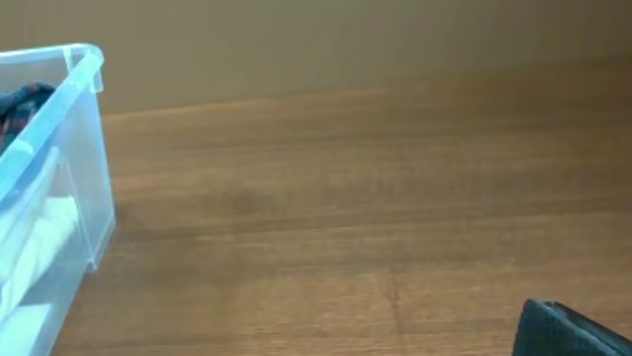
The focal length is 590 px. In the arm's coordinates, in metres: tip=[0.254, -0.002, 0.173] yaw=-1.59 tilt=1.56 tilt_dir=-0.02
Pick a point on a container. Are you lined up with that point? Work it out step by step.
Container: pixel (26, 195)
Spot straight below the gripper: below the image
Gap right in the image ~ -0.126 m
Gap up in the image ~ 0.185 m
Image right, in the arm's axes = (cos(yaw), sin(yaw)) = (cos(-1.59), sin(-1.59)) = (-0.019, -1.000)
Image up, in the arm's axes = (-sin(yaw), cos(yaw)) = (1.000, -0.019)
Move = gap right * image right + gap up * image up = -0.126 * (-0.019, -1.000) + 0.185 * (1.000, -0.019) = (0.187, 0.122) m
Goal = tip + move = (0.254, -0.002) + (0.187, 0.122) = (0.441, 0.120) m
Distance to move = sqrt(0.187**2 + 0.122**2) = 0.223 m
Lined up (within 0.02 m)? 0.223 >= 0.02, so no
